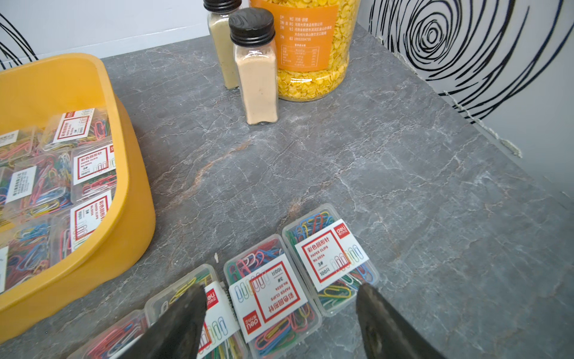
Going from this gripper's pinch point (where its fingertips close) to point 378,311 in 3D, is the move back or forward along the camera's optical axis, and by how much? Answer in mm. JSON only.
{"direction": "back", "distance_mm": 20}

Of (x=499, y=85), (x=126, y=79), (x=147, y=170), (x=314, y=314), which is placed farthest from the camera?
(x=126, y=79)

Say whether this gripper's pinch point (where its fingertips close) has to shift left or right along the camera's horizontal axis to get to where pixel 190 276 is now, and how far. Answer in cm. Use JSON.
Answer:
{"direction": "left", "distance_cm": 7.4}

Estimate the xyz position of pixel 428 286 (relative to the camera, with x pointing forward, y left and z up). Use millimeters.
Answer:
(169, -124, -85)

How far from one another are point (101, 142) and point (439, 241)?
1.177 feet

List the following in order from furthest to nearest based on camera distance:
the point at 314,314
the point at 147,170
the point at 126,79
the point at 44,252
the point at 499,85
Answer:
the point at 126,79 → the point at 499,85 → the point at 147,170 → the point at 44,252 → the point at 314,314

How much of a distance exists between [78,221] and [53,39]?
0.381m

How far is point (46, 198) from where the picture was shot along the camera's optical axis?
189 mm

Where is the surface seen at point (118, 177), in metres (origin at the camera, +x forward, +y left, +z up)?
(0.143, 0.115, 0.001)

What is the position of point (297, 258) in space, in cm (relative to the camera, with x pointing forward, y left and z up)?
(16.0, -1.3, -5.9)

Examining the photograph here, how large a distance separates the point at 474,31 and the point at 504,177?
199mm

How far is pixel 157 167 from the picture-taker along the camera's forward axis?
235mm

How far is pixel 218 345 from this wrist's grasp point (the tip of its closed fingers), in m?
0.078

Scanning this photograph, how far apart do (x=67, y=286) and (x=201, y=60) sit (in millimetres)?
325

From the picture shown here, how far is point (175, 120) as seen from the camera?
10.74 inches

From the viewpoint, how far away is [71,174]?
0.653 feet

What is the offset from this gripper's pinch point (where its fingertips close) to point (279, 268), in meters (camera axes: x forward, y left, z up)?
(0.060, 0.001, -0.014)

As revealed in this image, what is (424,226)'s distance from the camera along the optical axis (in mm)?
194

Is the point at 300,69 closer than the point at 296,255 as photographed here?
No

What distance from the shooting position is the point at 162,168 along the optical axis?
234 millimetres

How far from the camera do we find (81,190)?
0.192m

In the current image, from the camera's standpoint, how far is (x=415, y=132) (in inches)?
9.91

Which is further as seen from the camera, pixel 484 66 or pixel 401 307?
pixel 484 66

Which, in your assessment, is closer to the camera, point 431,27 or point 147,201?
point 147,201

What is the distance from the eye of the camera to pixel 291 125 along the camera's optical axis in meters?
0.263

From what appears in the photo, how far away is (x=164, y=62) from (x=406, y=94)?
0.387 meters

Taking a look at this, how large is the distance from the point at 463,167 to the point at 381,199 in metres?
0.106
